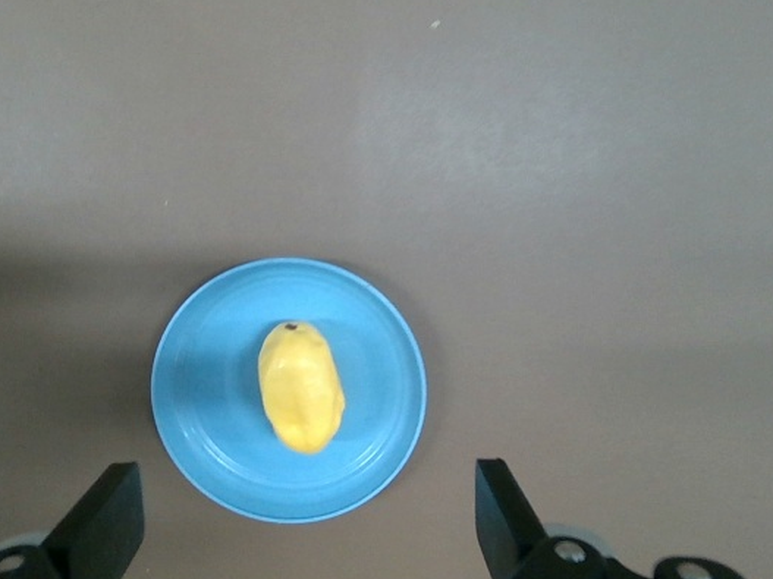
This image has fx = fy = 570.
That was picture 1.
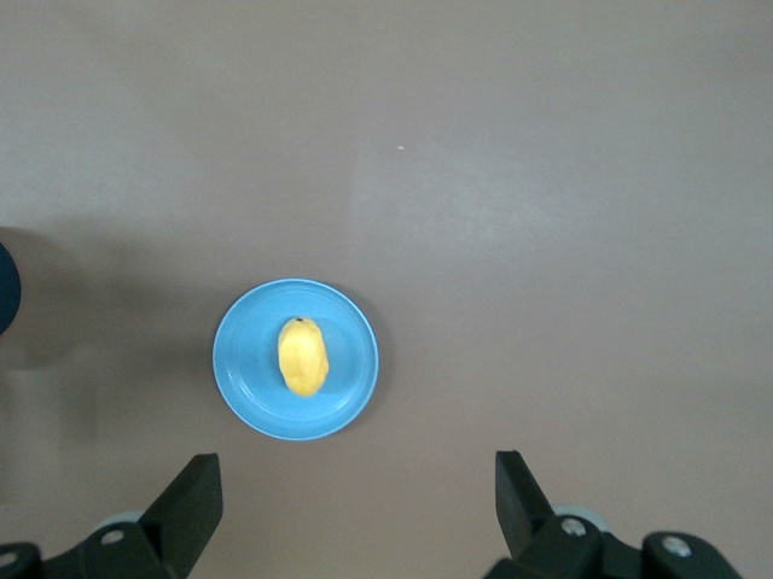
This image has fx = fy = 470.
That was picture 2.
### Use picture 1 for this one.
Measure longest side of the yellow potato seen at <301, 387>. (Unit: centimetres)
Maybe 8.6 cm.

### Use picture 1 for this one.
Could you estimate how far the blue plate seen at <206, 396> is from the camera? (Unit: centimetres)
Close to 42.3 cm.

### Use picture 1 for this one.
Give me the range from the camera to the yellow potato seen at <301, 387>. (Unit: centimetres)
Maybe 36.3 cm.

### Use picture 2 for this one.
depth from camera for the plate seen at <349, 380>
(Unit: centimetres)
57.6 cm or so.

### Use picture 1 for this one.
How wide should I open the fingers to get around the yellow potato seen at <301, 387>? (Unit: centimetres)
It measures about 5.1 cm.

